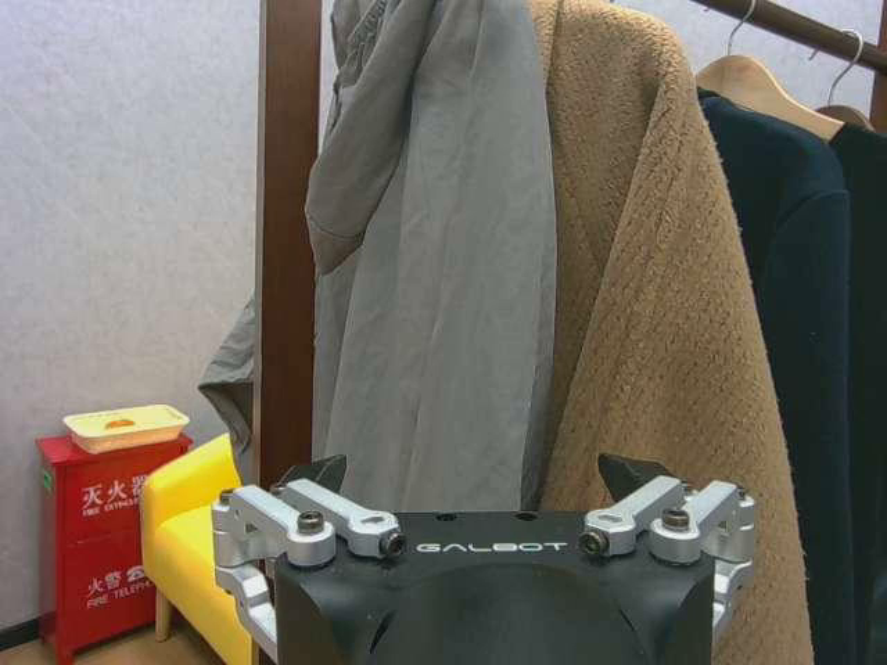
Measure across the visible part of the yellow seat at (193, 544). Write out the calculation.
Real span ≈ 51.3 cm
Endpoints: (185, 454), (202, 638)
Span in pixels = √((202 - 185)² + (638 - 454)²) = 185 px
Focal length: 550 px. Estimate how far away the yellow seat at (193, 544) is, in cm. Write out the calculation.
Depth = focal length × real span / span in pixels = 550 × 51.3 / 185 = 152.5 cm
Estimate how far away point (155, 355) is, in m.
1.756
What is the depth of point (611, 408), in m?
0.234
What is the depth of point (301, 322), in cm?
38.4
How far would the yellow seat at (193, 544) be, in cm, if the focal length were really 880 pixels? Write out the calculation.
Depth = focal length × real span / span in pixels = 880 × 51.3 / 185 = 244.0 cm
